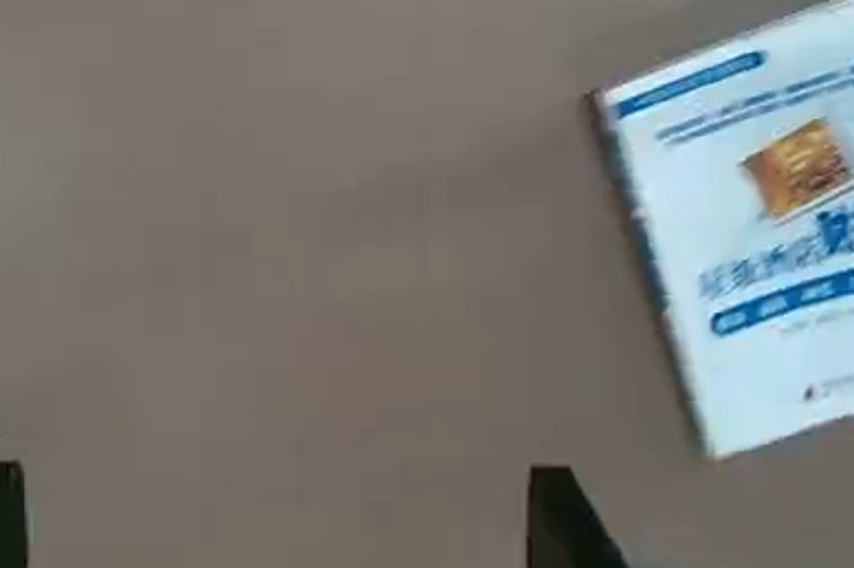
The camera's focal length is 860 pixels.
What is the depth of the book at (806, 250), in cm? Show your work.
True span ≈ 24.0 cm
Opposite edges: (746, 35), (853, 414)
Span in the image = sqrt((853 - 746)^2 + (414 - 35)^2) = 394 px
Depth = focal length * true span / span in the image = 860 * 24.0 / 394 = 52.4 cm
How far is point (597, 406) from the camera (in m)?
0.521
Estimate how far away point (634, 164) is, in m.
0.487
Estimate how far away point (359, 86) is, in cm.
48.3
